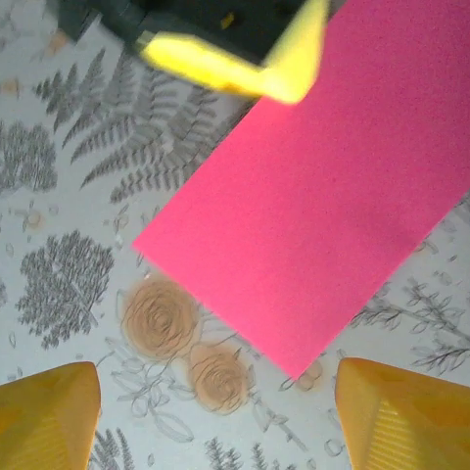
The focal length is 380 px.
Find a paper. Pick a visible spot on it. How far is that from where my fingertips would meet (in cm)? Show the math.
Where the fingertips would meet: pixel (218, 380), depth ≈ 9.3 cm
Paper: pixel (315, 198), depth ≈ 15.4 cm
Ahead = object depth − fingertip depth = 15.4 − 9.3 = 6.1 cm
Right of the fingertips ≈ 4.0 cm
Down from the fingertips ≈ -5.0 cm
Straight-line distance = √(ahead² + right² + down²) = √(6.1² + 4.0² + (-5.0)²) = 8.8 cm
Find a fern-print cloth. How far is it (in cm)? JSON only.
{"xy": [44, 147], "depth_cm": 23.2}
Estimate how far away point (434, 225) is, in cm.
15.8
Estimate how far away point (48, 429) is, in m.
0.07
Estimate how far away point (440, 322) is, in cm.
16.2
